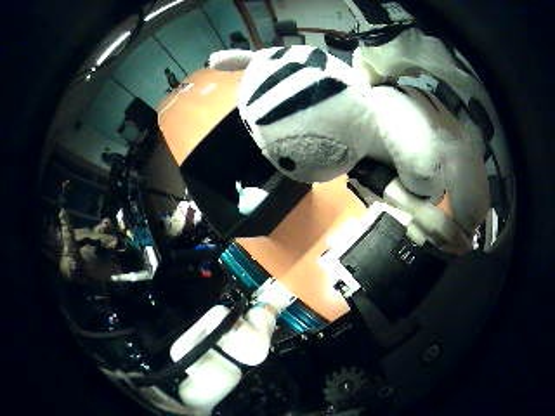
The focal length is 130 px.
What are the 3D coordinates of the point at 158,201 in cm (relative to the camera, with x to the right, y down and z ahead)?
(-221.6, -4.0, 193.4)

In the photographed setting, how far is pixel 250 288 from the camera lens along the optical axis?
519mm

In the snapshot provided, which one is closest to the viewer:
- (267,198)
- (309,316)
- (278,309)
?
(267,198)

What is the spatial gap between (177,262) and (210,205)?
57.9 cm

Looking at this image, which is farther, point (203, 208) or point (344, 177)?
point (344, 177)

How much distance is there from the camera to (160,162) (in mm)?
2226

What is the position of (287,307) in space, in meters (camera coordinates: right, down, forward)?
(0.046, 0.442, 0.464)

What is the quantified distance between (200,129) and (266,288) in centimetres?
111.4

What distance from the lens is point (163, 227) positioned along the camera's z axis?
1.16m

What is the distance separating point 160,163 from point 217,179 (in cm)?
305.2

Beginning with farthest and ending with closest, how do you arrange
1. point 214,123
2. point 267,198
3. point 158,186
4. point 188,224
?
point 158,186 → point 188,224 → point 214,123 → point 267,198

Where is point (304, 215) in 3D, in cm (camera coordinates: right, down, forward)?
(10.9, 4.5, 49.8)

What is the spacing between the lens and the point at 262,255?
50.0cm

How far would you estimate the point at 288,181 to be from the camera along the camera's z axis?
0.27 meters

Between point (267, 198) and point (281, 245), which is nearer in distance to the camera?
point (267, 198)

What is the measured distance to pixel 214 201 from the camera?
36.9 centimetres

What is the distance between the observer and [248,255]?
1.827 ft

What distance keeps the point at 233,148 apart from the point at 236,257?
0.47 m

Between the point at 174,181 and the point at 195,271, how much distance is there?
1728 mm

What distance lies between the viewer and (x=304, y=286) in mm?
435

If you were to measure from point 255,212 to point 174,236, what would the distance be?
55.47 inches

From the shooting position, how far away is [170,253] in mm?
580

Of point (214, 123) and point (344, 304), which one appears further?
point (214, 123)
